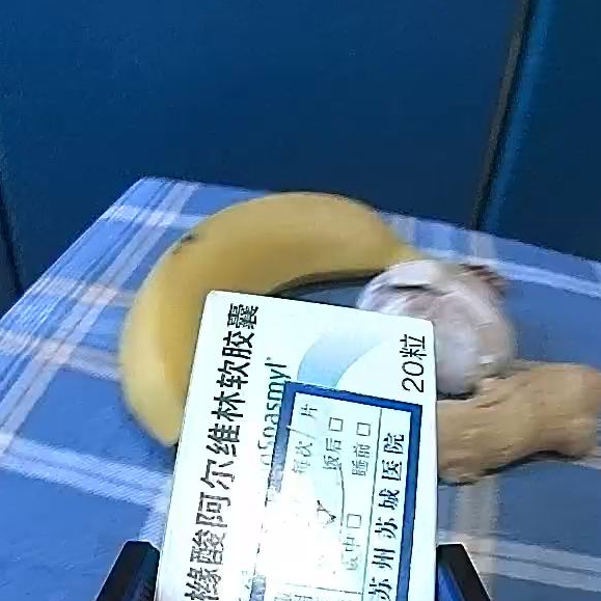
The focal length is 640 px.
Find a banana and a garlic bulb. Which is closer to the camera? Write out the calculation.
Banana: at (276, 242), depth ~ 23.6 cm
Garlic bulb: at (456, 298), depth ~ 20.8 cm
Compare the depths: 20.8 < 23.6
Answer: garlic bulb
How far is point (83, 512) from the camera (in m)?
0.176
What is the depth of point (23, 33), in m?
0.344
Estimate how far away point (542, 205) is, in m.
0.495
